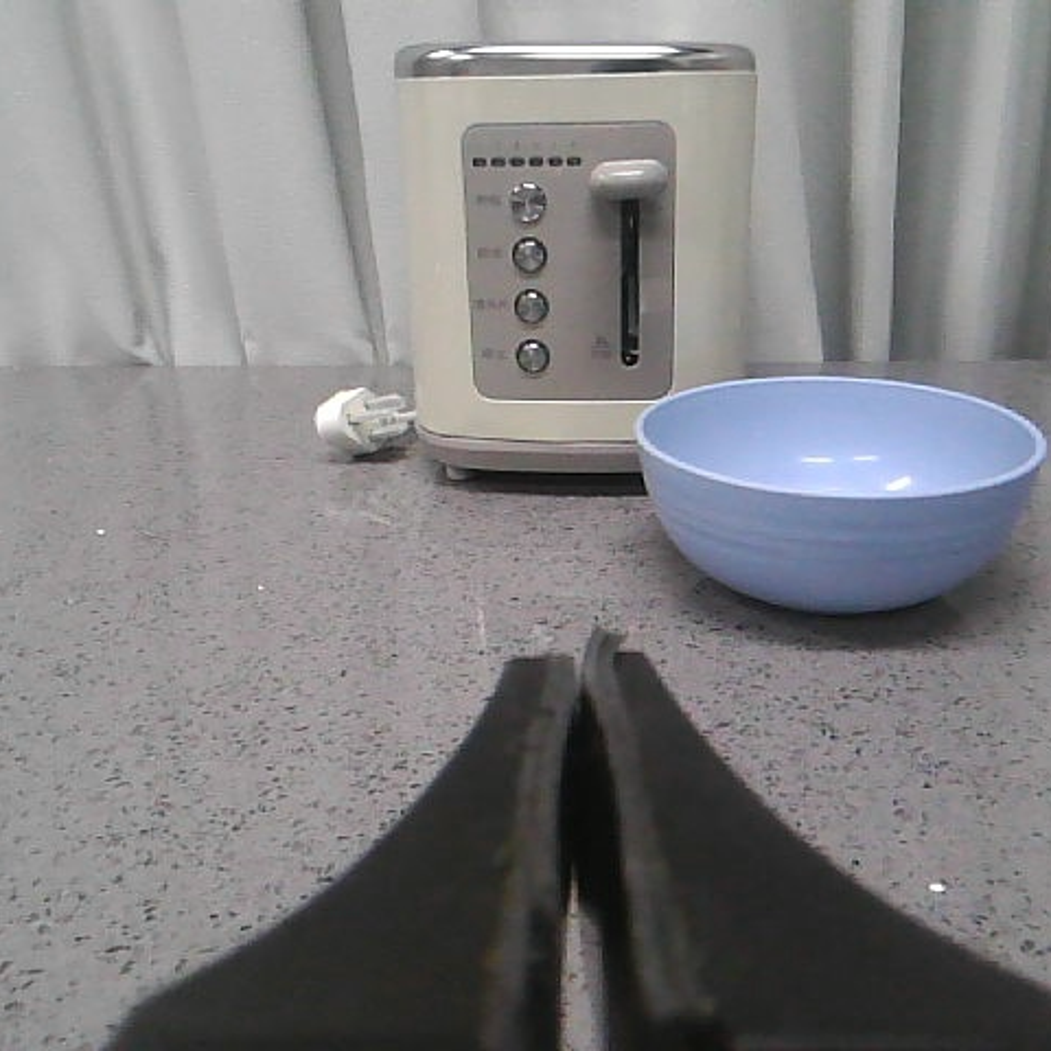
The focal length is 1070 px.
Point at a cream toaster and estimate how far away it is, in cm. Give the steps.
Position in the image: (579, 250)
Edge pixels: (410, 261), (747, 258)
Apparent span = sqrt((747 - 410)**2 + (261 - 258)**2) = 337 px
Real span ~ 13.7 cm
Depth = focal length * real span / apparent span = 1070 * 13.7 / 337 = 43.5 cm
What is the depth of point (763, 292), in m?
0.68
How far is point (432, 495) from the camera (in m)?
0.47
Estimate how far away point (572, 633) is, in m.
0.34
